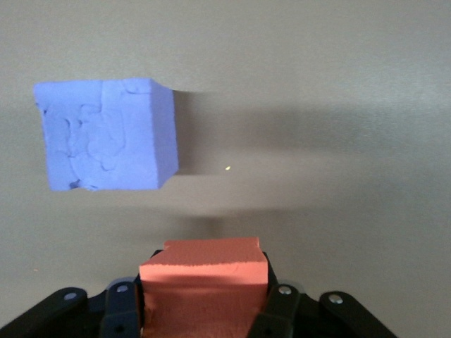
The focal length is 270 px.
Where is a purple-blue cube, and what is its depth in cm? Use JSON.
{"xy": [106, 134], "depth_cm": 14.4}
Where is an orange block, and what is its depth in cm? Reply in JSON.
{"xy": [204, 282], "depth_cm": 12.0}
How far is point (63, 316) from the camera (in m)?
0.097
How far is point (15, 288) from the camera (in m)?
0.230
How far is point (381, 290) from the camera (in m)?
0.224
